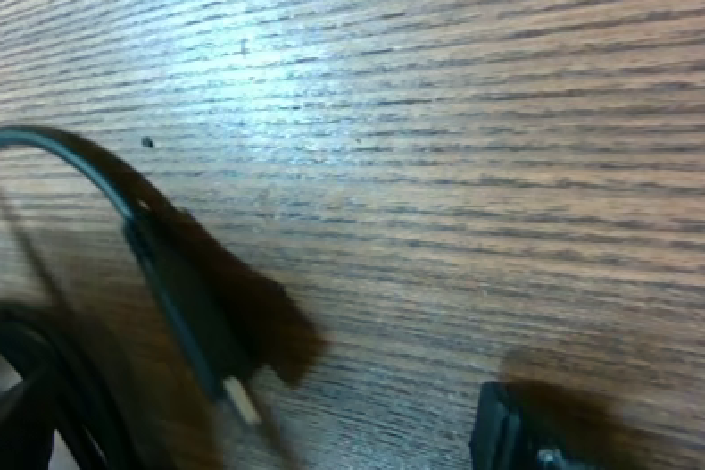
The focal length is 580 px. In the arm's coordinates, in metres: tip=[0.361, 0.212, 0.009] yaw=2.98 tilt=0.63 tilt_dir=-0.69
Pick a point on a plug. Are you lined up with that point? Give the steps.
Plug: pixel (215, 351)
Where the gripper would land if it went straight down: (336, 362)
Error right in the image ≈ -0.023 m
Error up in the image ≈ 0.000 m
Image right, in the arm's axes = (cos(yaw), sin(yaw)) = (cos(2.98), sin(2.98)) = (-0.987, 0.161)
Image up, in the arm's axes = (-sin(yaw), cos(yaw)) = (-0.161, -0.987)
Move = error right · image right + error up · image up = -0.023 · (-0.987, 0.161) + 0.000 · (-0.161, -0.987) = (0.023, -0.004) m
Target = tip + move = (0.361, 0.212) + (0.023, -0.004) = (0.384, 0.208) m
Length of the move = √(0.023² + (-0.004)²) = 0.023 m
Lined up (within 0.02 m)? 0.023 ≥ 0.02, so no
